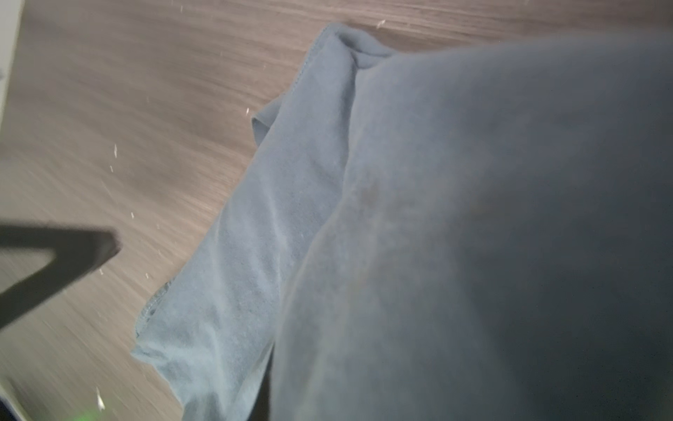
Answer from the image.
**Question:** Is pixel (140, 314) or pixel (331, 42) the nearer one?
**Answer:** pixel (331, 42)

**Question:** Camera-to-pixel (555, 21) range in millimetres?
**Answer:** roughly 128 mm

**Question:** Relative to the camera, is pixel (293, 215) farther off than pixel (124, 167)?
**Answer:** no

